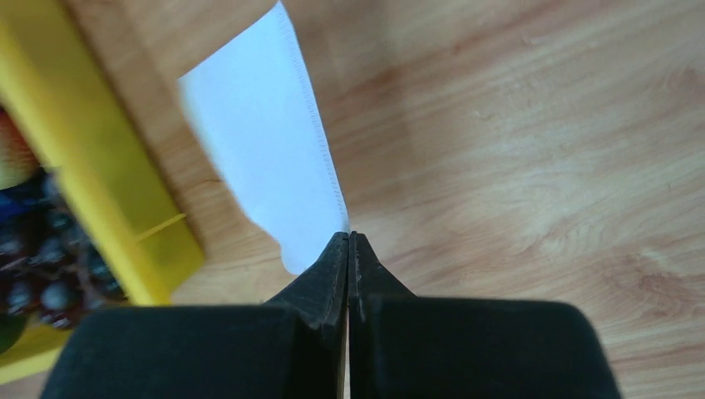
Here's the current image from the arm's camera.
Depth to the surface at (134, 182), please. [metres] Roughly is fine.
0.20 m
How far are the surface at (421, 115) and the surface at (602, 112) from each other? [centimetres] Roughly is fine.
8 cm
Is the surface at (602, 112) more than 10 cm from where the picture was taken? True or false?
true
